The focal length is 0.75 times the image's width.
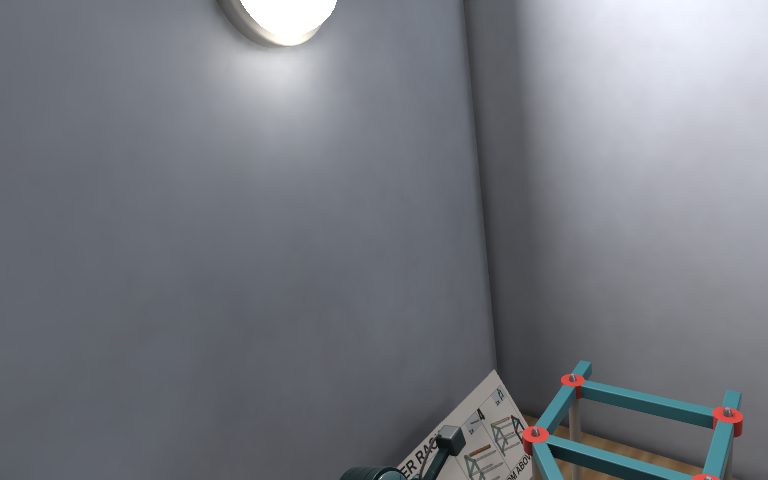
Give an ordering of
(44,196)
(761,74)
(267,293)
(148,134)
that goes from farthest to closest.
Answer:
1. (761,74)
2. (267,293)
3. (148,134)
4. (44,196)

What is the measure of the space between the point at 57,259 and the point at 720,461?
78.2cm

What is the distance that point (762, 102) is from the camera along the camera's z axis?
935 mm

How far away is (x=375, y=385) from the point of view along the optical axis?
3.564ft

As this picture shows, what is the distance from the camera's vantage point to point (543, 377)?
54.59 inches

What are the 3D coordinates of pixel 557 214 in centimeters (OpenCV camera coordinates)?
(36.7, -5.4, 122.4)

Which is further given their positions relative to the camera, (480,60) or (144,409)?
(480,60)

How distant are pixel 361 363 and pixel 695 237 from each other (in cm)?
65.7

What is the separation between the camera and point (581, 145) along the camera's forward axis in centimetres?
114.4

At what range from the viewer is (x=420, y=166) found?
3.722ft

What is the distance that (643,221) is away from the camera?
1117 millimetres

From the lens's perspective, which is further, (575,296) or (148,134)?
(575,296)

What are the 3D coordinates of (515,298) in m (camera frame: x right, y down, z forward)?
(0.310, 0.138, 1.362)

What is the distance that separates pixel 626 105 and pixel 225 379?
2.766ft

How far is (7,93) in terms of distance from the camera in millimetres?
581

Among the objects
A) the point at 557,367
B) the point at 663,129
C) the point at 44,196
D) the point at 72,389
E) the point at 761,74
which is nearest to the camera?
the point at 44,196

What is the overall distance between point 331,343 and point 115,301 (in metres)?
0.389

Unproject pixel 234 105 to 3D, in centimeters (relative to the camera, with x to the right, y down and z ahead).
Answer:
(-20.4, -18.4, 79.0)

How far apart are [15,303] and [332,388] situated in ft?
1.724

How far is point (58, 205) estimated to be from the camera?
628mm

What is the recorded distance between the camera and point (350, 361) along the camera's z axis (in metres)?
1.025

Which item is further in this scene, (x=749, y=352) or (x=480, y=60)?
(x=480, y=60)

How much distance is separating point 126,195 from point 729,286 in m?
1.018
